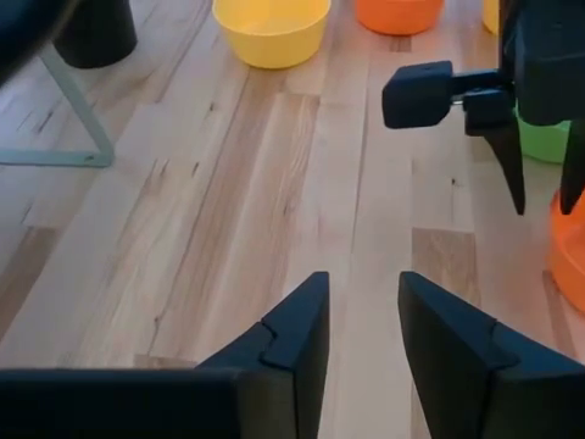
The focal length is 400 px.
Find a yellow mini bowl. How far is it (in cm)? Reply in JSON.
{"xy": [248, 20], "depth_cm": 43.2}
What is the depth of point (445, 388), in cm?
7.5
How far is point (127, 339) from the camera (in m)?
0.25
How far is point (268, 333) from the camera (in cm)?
7.0
